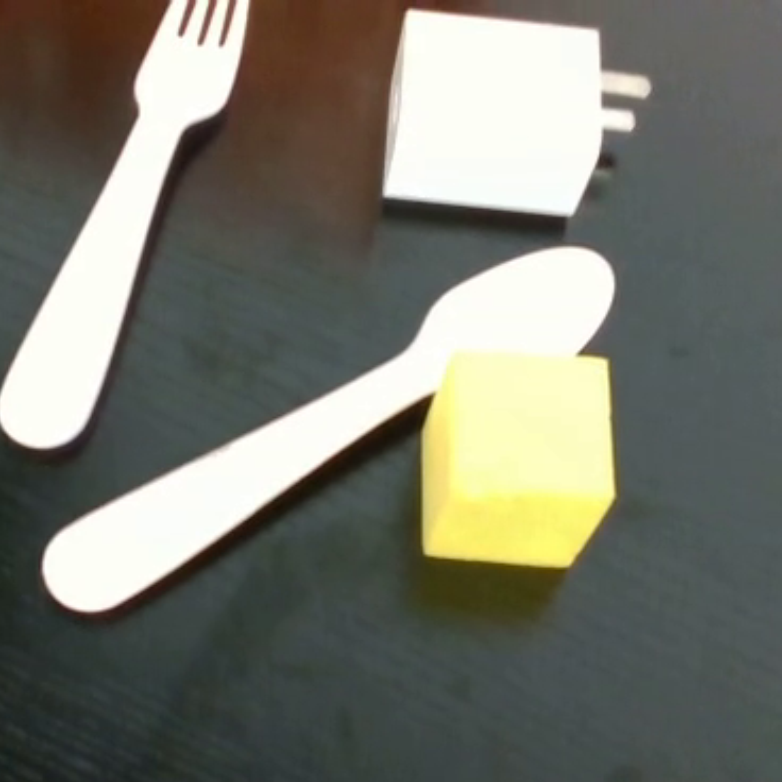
breadth of the yellow cube located at (521,487): 1.7 inches
the yellow cube located at (521,487) observed depth: 10.8 inches
